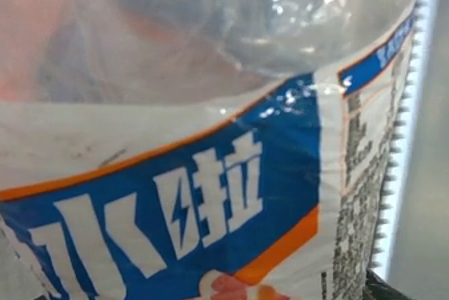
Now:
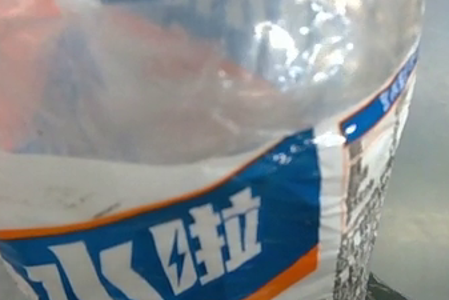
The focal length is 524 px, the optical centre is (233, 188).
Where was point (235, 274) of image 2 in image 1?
moved
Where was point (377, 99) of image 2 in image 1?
moved
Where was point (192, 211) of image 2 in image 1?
moved
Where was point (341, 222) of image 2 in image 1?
moved
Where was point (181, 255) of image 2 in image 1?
moved
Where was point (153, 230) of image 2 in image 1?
moved
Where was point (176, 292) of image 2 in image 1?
moved
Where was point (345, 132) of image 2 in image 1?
moved
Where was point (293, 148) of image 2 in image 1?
moved
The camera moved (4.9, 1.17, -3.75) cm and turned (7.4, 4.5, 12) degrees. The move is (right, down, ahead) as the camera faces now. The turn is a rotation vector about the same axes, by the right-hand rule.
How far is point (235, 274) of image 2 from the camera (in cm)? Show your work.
Same point in image 1: it moved, so can't triangulate
Depth by eye ≈ 6.3 cm
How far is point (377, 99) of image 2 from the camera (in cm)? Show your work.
Same point in image 1: it moved, so can't triangulate
Depth by eye ≈ 5.5 cm
